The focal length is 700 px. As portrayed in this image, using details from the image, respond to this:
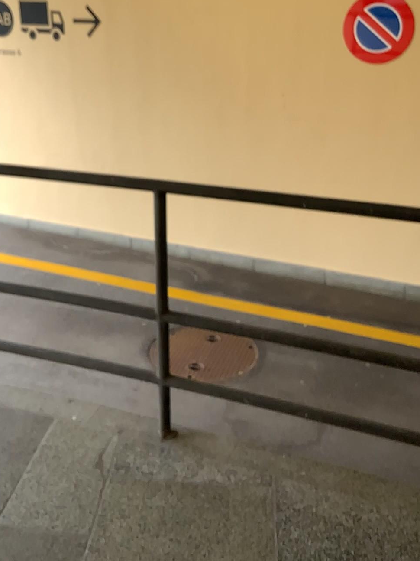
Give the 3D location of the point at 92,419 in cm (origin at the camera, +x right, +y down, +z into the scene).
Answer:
(-43, 51, 260)

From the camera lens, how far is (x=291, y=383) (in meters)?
4.41

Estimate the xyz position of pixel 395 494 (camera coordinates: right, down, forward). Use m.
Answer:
(0.57, 0.65, 2.24)

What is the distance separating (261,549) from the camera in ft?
6.67

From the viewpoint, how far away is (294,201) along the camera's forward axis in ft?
6.47

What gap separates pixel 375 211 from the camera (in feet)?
6.32

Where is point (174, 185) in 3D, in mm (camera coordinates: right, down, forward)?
(-109, -290, 2119)

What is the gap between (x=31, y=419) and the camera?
256 centimetres

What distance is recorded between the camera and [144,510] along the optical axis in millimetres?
2169

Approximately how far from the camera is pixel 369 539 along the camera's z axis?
2077 mm

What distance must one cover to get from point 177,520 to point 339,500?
498mm

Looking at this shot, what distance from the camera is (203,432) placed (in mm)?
2649

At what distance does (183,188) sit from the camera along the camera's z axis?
7.07 ft

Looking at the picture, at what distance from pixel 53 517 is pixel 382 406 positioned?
258 cm
